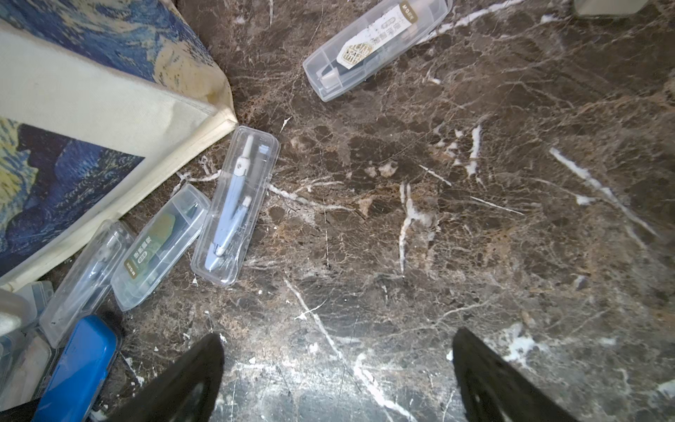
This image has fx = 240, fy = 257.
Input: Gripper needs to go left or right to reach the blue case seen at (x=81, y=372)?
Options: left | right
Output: left
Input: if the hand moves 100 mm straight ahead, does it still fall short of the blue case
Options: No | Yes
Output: No
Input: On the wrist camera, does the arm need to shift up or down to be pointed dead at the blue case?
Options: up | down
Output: down
